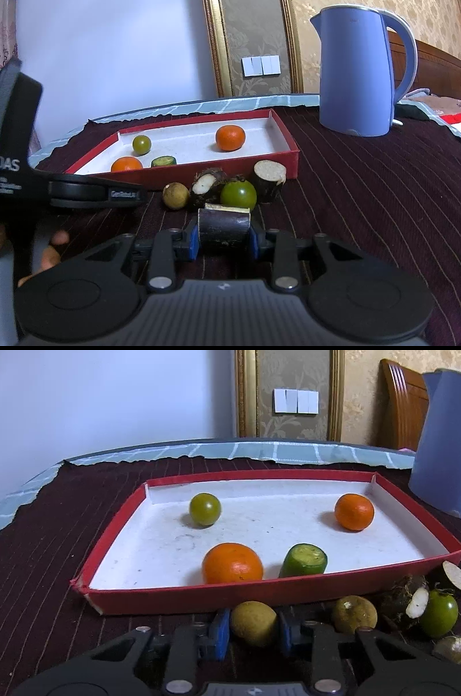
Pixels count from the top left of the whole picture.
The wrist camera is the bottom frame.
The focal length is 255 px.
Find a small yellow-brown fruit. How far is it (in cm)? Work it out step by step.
Position in the image: (254, 623)
Endpoints: (253, 647), (255, 601)
Apparent span = √((255 - 253)² + (647 - 601)²) = 46 px
Actual span ≈ 2.6 cm
Depth = focal length · actual span / apparent span = 255 · 2.6 / 46 = 14.4 cm
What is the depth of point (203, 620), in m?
0.16
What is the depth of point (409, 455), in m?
0.52
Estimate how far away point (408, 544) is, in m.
0.23
